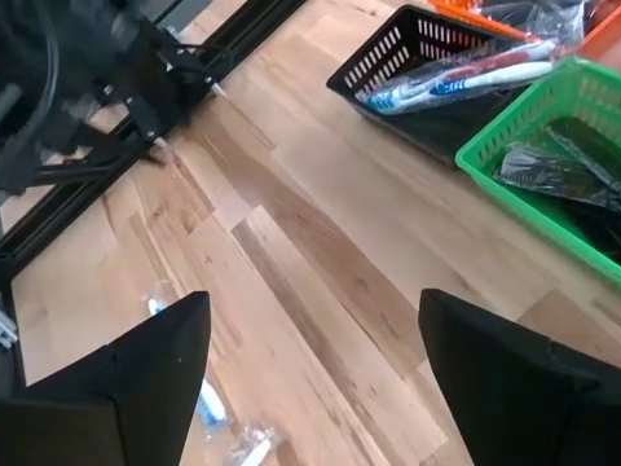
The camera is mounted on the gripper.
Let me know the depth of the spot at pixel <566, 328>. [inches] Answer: 11.5 in.
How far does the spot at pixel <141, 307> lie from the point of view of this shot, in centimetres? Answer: Roughly 45.8 cm from the viewpoint.
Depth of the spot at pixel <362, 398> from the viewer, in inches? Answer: I'd estimate 12.8 in.
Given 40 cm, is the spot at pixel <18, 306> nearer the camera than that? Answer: No
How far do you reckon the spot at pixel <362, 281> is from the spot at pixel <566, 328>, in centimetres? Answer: ~14.8 cm
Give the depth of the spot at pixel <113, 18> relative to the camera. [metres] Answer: It's 0.228 m away.
